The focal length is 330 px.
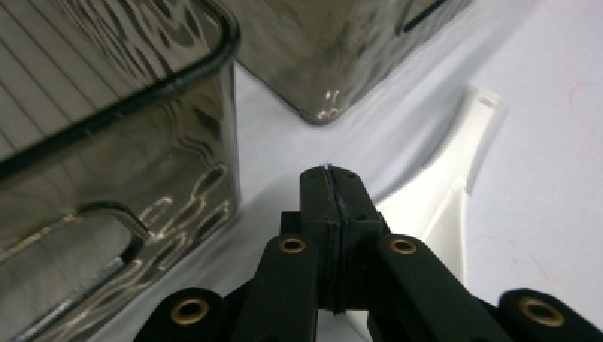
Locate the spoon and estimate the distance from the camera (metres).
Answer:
(448, 196), 0.136 metres

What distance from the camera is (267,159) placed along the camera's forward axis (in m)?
0.13

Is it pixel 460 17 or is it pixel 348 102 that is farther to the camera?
pixel 460 17

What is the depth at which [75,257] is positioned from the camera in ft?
0.21

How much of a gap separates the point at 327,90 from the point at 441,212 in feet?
0.22

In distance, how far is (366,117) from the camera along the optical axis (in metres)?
0.15

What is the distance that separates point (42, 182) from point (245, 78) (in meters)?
0.12

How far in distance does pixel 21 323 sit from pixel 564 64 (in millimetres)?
254

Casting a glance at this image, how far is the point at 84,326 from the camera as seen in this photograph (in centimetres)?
8.8

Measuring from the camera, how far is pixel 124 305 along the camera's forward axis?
101 millimetres

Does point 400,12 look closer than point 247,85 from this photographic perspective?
Yes

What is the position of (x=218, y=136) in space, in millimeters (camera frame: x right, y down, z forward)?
(-19, -8, 73)

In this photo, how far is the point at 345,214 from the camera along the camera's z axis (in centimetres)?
7.9

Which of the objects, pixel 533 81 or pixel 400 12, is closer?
pixel 400 12

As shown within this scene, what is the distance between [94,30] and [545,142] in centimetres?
21.1

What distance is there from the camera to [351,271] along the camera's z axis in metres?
0.08

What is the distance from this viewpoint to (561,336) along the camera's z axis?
49 mm

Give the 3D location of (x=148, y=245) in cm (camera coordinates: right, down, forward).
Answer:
(-4.0, 1.9, 8.4)
